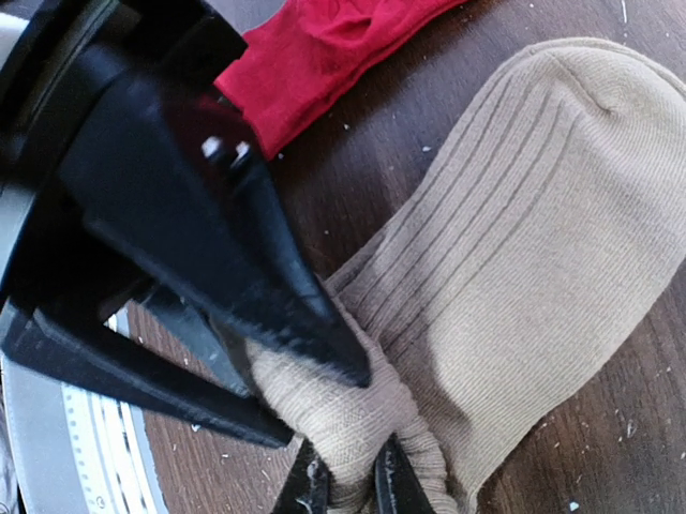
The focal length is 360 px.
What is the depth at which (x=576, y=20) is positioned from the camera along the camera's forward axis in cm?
9.1

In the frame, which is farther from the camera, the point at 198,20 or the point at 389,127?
the point at 389,127

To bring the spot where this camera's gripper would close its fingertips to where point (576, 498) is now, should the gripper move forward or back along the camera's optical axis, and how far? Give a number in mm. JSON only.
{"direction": "back", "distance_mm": 19}

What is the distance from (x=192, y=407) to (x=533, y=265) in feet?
0.29

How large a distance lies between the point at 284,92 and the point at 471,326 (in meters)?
0.11

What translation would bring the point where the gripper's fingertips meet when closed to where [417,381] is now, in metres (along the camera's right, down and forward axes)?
(0.018, -0.020, 0.003)

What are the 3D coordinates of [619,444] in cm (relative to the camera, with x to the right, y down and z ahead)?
(7.4, 5.2, 7.1)

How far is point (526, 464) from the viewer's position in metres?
0.08

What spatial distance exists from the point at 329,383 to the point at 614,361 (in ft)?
0.25

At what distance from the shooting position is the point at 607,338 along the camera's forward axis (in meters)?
0.07

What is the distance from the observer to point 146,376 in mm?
63

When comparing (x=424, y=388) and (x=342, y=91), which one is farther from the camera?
(x=342, y=91)

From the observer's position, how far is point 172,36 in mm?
70

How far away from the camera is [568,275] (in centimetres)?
8.1

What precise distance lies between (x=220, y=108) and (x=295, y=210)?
5.9cm

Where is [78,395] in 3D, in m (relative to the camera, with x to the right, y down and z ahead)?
(-0.210, 0.110, 0.216)

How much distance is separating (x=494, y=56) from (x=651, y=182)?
0.216 feet

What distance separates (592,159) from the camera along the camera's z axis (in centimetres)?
8.0

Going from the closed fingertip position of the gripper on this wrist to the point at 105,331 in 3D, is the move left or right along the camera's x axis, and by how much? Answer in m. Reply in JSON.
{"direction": "left", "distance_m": 0.050}

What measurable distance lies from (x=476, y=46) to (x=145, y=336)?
0.21 metres

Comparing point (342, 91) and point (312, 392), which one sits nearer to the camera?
point (312, 392)

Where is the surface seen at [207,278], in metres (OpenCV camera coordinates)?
(-0.025, 0.004, 0.061)

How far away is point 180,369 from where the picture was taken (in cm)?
7.0

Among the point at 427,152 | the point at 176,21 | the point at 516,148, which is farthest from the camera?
the point at 427,152

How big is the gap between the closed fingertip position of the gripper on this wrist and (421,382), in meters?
0.03

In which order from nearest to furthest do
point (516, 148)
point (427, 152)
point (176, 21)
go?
1. point (176, 21)
2. point (516, 148)
3. point (427, 152)

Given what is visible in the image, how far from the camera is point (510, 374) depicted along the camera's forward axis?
3.30 inches
